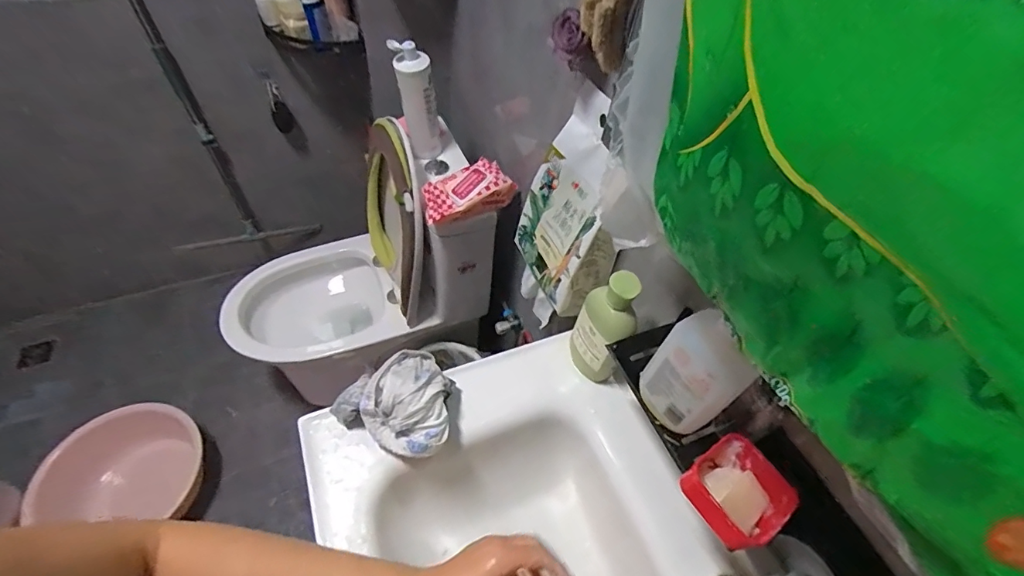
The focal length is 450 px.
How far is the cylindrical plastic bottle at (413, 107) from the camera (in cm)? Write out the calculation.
Edges: (405, 40), (433, 158)
Actual span ≈ 26.0 cm
Span in the image = √((433 - 405)² + (158 - 40)²) = 121 px
Depth = focal length × actual span / span in the image = 450 × 26.0 / 121 = 96.7 cm
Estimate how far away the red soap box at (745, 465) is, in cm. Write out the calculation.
Edges: (701, 454), (775, 536)
Actual span ≈ 11.3 cm
Span in the image = √((775 - 701)² + (536 - 454)²) = 110 px
Depth = focal length × actual span / span in the image = 450 × 11.3 / 110 = 46.2 cm
